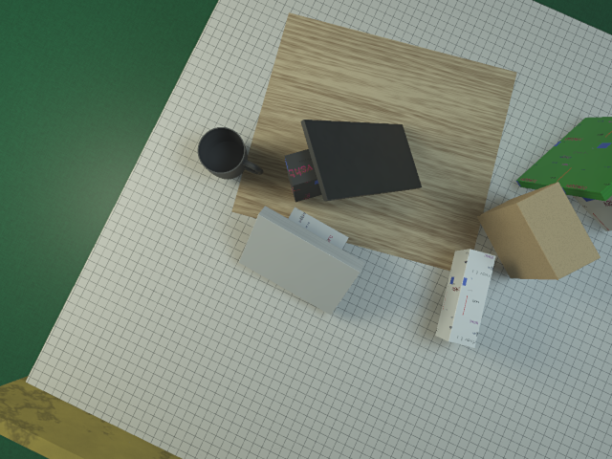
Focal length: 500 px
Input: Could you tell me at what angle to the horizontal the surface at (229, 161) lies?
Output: 0°
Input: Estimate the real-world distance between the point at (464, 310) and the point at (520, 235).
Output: 137 millimeters
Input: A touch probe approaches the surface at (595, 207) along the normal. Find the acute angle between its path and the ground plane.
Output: 0°
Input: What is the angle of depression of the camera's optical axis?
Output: 85°
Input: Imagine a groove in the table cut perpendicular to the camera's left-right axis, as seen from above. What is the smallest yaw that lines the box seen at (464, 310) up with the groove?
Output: 14°
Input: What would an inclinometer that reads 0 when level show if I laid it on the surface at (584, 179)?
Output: 69°
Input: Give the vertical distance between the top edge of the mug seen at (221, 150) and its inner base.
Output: 64 millimeters
